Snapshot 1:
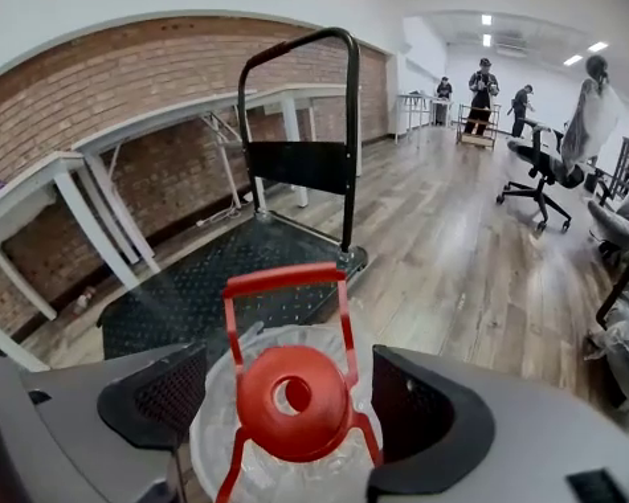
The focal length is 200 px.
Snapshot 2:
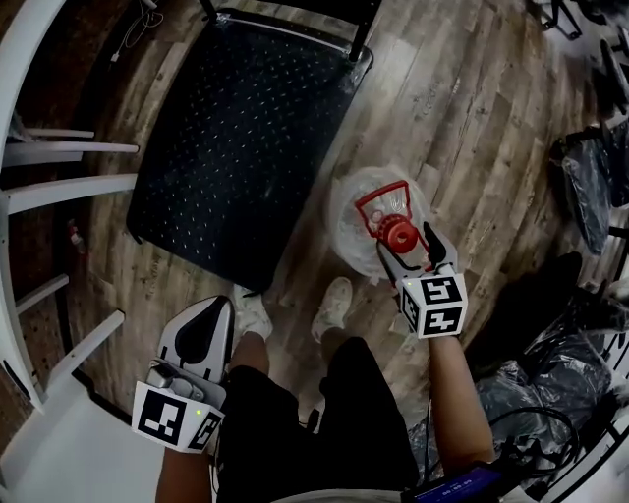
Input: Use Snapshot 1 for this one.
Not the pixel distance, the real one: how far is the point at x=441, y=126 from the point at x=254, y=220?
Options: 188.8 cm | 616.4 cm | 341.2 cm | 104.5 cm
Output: 616.4 cm
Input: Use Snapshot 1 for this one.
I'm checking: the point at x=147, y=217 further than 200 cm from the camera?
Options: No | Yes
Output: No
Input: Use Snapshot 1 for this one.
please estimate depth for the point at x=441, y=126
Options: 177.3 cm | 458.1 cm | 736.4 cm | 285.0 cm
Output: 458.1 cm
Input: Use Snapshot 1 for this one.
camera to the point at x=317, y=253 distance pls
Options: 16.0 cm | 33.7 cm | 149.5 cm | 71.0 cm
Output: 71.0 cm
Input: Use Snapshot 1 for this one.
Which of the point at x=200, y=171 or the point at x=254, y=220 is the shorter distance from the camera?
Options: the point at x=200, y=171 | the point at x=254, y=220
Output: the point at x=254, y=220
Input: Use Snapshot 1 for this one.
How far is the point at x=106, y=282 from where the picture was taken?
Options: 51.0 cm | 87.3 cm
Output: 87.3 cm
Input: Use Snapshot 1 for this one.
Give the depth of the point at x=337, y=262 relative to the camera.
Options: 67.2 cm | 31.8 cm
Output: 67.2 cm
